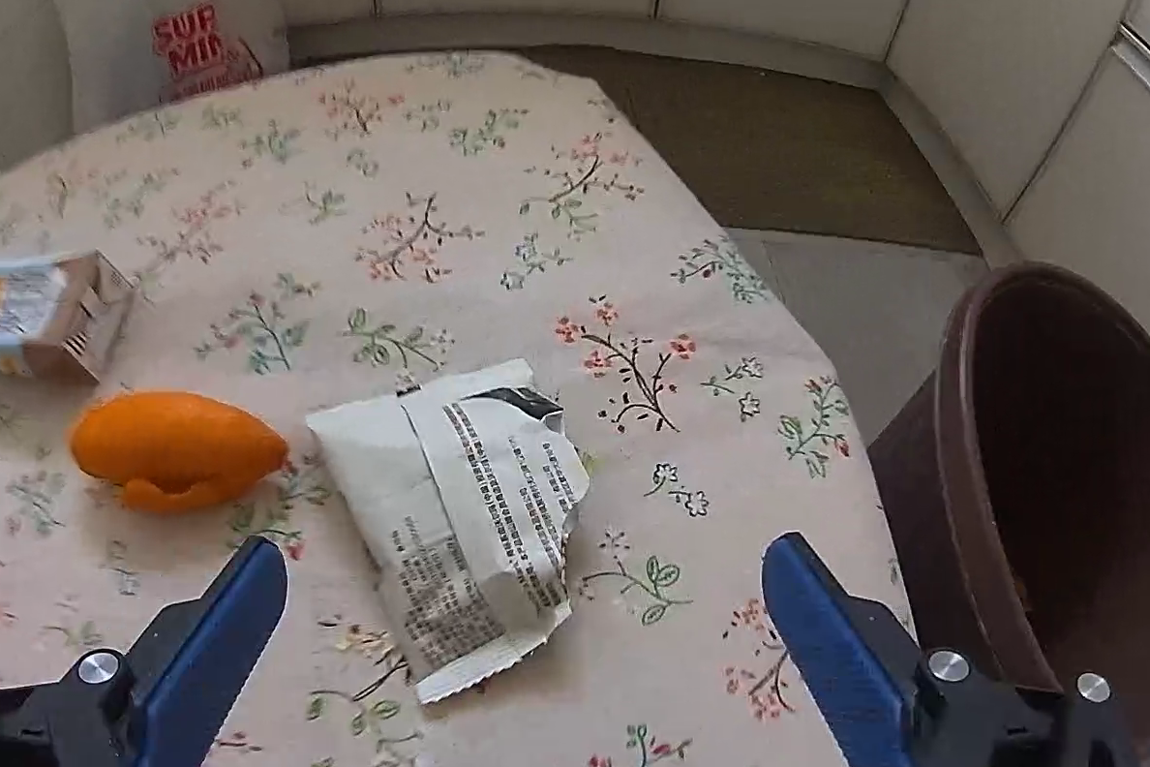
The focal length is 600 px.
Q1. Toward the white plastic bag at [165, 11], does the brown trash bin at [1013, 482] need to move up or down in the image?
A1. up

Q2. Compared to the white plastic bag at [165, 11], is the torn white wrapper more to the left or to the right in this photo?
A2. right

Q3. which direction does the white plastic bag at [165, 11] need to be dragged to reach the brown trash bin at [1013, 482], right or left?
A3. right

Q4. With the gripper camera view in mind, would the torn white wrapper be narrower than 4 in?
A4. yes

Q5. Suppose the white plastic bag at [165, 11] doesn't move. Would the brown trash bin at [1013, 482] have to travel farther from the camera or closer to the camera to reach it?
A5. farther

